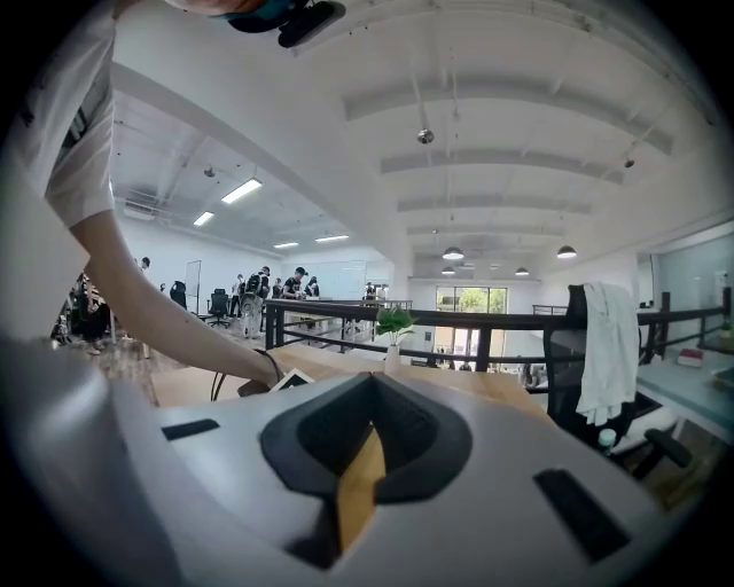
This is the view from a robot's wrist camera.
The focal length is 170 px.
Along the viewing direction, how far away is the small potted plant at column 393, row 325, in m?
It's 0.628 m away.
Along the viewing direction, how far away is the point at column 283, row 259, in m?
It's 6.017 m away.
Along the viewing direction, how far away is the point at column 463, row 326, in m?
It's 0.797 m away.
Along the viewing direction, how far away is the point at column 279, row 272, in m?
It's 5.882 m away.
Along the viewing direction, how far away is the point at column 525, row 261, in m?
It's 5.116 m away.
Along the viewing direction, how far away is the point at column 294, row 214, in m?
It's 4.545 m away.
